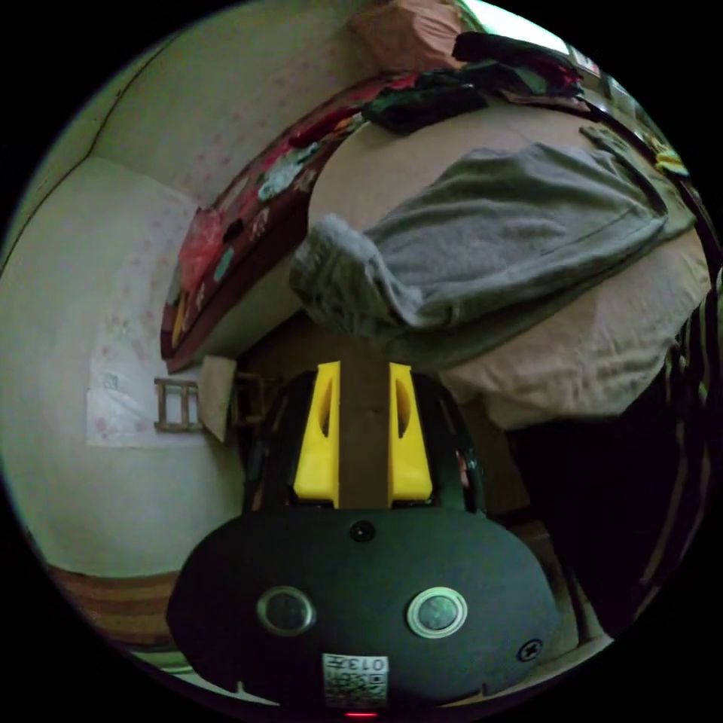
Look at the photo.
Question: At what distance from the camera does pixel (x=204, y=288) appear (metres)? A rough figure will do.
Answer: 1.2 m

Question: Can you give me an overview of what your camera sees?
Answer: A gray garment lies on a rounded, beige cloth-covered surface, with more dark clothing piled behind it. To the left are a dark red surface holding assorted items, a pale wall and a small stool. My gripper with its yellow fingers is at the bottom of the view.

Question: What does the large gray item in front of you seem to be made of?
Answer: It seems to be made of soft fabric.

Question: Depth order question: does the gray pants at pixel (x=497, y=248) come after the spot at pixel (x=248, y=218) going away from the camera? Write 1 for yes and 0 for no.
Answer: 0

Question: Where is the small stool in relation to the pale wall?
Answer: Next to the wall

Question: From where this photo was taken, how far away is pixel (x=358, y=212) (metres)? A rough figure will do.
Answer: 0.5 m

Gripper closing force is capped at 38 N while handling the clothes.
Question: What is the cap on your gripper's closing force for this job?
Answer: 38 N

